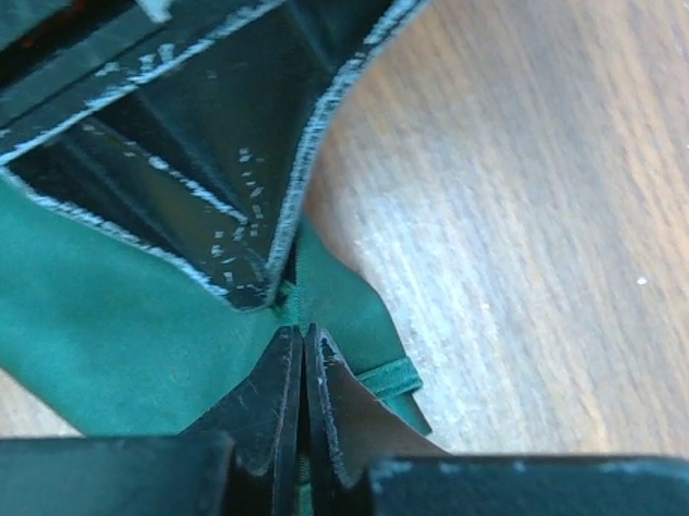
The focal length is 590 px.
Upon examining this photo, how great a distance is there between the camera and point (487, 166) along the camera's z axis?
17.8cm

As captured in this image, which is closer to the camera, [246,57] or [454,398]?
[246,57]

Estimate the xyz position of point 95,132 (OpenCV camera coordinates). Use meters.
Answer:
(-0.044, -0.022, 0.102)

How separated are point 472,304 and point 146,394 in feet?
0.333

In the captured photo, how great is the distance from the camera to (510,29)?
17.5cm

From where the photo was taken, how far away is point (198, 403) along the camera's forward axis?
17.2cm

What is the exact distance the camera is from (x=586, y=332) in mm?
185

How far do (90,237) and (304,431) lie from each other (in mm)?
103

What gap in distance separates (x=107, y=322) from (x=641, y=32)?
17.9cm

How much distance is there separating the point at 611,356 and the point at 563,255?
3.6 centimetres

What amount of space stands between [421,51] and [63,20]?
112 mm

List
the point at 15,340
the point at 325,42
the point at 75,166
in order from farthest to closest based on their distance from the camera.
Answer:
the point at 15,340
the point at 75,166
the point at 325,42

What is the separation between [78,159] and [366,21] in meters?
0.066

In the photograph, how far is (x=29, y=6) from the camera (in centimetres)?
6.9

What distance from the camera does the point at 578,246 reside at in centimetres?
18.2

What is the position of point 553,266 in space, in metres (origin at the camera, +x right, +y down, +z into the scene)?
(0.063, 0.003, 0.182)

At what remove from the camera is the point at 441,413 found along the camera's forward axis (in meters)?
0.184

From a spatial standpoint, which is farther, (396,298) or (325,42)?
(396,298)

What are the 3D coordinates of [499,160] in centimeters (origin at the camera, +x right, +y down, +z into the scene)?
(4.6, -2.9, 17.8)

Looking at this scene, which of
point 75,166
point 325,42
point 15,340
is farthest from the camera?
point 15,340

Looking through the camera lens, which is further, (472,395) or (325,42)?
(472,395)

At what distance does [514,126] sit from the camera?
0.582 ft

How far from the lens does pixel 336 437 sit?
0.259 feet
